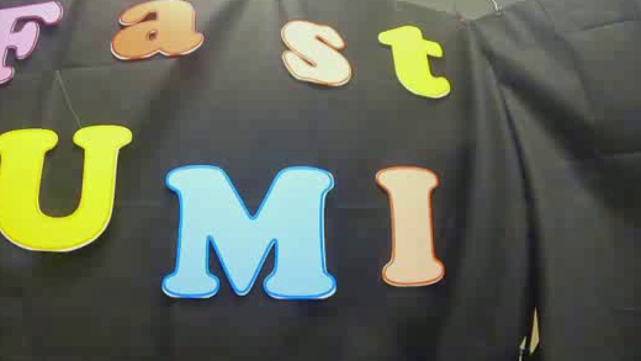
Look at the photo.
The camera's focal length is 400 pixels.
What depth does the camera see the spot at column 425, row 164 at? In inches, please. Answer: 36.9 in
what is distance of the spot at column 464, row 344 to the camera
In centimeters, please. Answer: 83.1 cm
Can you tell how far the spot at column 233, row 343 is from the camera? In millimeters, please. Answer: 688 mm
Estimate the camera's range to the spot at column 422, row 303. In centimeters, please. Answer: 83.5 cm
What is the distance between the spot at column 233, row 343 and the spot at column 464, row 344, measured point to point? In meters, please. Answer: 0.551 m
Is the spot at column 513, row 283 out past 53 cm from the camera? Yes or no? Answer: yes
